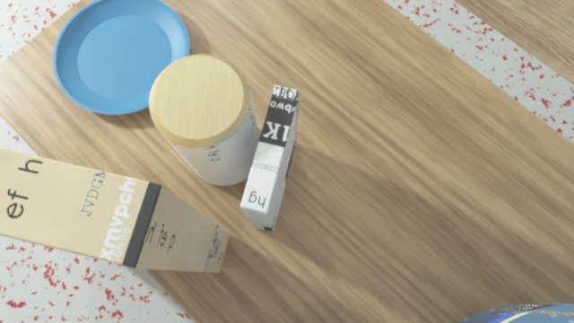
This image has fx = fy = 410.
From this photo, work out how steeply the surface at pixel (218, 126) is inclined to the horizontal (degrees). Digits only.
0

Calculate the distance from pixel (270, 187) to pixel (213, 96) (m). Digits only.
0.069

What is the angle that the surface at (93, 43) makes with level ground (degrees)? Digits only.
0

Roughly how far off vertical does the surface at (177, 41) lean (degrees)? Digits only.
64

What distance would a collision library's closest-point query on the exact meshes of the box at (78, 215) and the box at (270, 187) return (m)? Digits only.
0.022

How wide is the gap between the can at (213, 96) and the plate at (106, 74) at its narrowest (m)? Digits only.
0.044

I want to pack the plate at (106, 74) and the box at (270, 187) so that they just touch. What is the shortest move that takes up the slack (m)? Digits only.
0.108

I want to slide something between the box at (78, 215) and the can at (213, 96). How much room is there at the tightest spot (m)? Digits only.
0.039

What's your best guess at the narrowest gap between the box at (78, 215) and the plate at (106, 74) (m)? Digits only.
0.082

